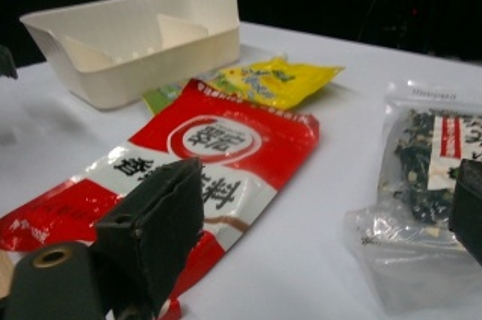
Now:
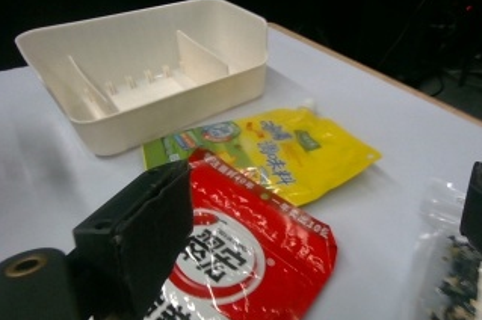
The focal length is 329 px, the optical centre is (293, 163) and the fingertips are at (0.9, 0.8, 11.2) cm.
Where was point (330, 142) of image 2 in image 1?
[302, 75]
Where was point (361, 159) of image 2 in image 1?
[329, 75]
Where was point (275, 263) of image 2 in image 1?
[269, 139]
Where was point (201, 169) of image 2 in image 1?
[196, 95]
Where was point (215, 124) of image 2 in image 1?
[203, 74]
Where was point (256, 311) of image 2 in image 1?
[258, 165]
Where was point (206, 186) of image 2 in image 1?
[202, 104]
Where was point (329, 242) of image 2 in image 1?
[312, 124]
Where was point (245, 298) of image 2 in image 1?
[248, 157]
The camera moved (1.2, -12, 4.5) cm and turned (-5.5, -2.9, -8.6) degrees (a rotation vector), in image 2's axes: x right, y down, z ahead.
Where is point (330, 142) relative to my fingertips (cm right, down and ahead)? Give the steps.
Match in image 1: (302, 75)
Lens distortion: small
With the camera's turn undone = (302, 75) rotated by (5.5, 2.9, 8.6) degrees = (335, 44)
Disparity in y = 44 - 142 = -98 px
Pixels from centre = 44 - 163 = -119 px
Depth = (focal length * move down - pixels from centre * move ahead) / disparity = (329 * (-12) - (-119) * 4.5) / (-98) = (-3948 - (-535.5)) / (-98) = -3412.5 / (-98) = 34.8 cm
Right of the camera = (x - centre x) * depth / focal length = (330 - 293) * 34.8 / 329 = 3.9 cm
Down from the camera = (y - centre y) * depth / focal length = (142 - 163) * 34.8 / 329 = -2.2 cm
Offset = (right, down, depth) - fingertips = (3.9, -2.2, 34.8) - (0.9, 0.8, 11.2) = (3.0, -3.0, 23.6) cm
Would the fingertips close on that exact spot? no
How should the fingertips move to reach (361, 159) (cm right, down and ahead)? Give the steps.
Match in image 1: (329, 75)
Lens distortion: small
With the camera's turn undone = (329, 75) rotated by (5.5, 2.9, 8.6) degrees = (363, 47)
Disparity in y = 47 - 159 = -112 px
Pixels from centre = 47 - 163 = -116 px
Depth = (focal length * move down - pixels from centre * move ahead) / disparity = (329 * (-12) - (-116) * 4.5) / (-112) = (-3948 - (-522)) / (-112) = -3426 / (-112) = 30.6 cm
Right of the camera = (x - centre x) * depth / focal length = (361 - 293) * 30.6 / 329 = 6.3 cm
Down from the camera = (y - centre y) * depth / focal length = (159 - 163) * 30.6 / 329 = -0.4 cm
Offset = (right, down, depth) - fingertips = (6.3, -0.4, 30.6) - (0.9, 0.8, 11.2) = (5.4, -1.2, 19.4) cm
Would the fingertips close on that exact spot? no
